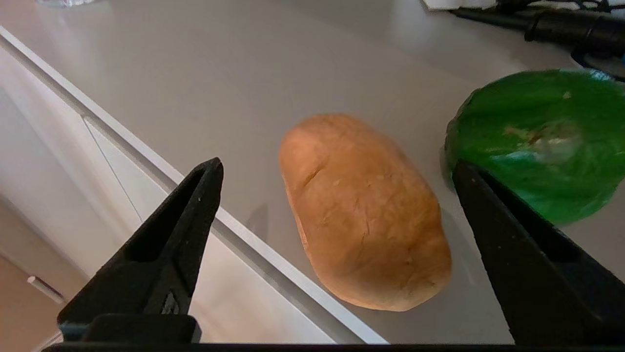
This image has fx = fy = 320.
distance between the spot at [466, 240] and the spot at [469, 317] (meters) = 0.040
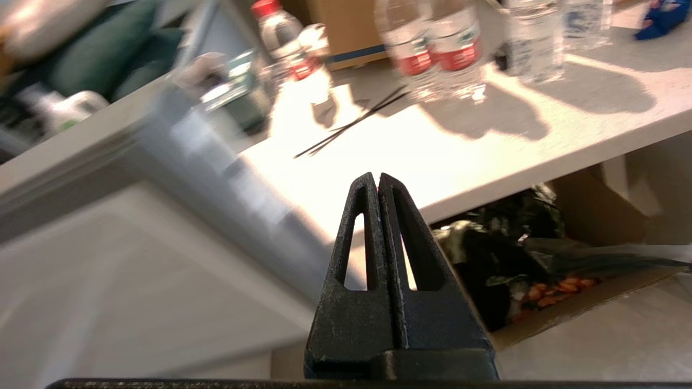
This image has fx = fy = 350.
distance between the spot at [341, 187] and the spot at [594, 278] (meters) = 0.857
